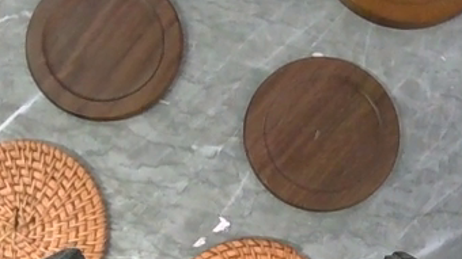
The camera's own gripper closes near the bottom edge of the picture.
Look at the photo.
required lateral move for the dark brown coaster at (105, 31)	left
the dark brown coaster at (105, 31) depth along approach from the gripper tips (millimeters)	186
